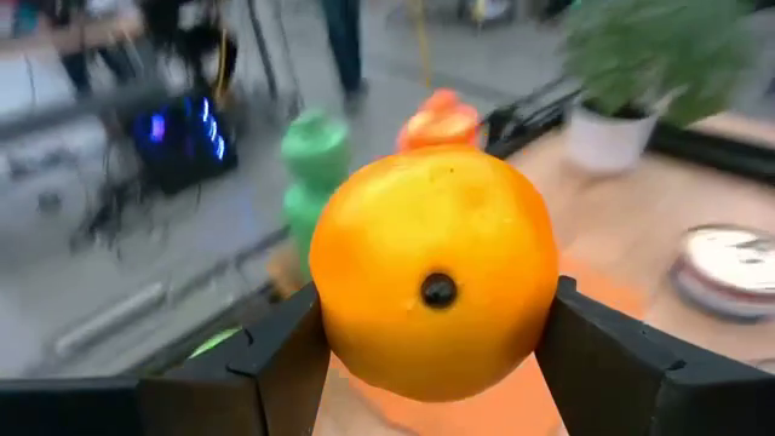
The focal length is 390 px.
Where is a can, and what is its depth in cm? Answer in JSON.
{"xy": [722, 271], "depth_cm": 32.1}
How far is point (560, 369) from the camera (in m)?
0.086
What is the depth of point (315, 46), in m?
4.217
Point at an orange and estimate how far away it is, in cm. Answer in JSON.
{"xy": [434, 250], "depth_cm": 7.9}
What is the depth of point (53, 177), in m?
2.558
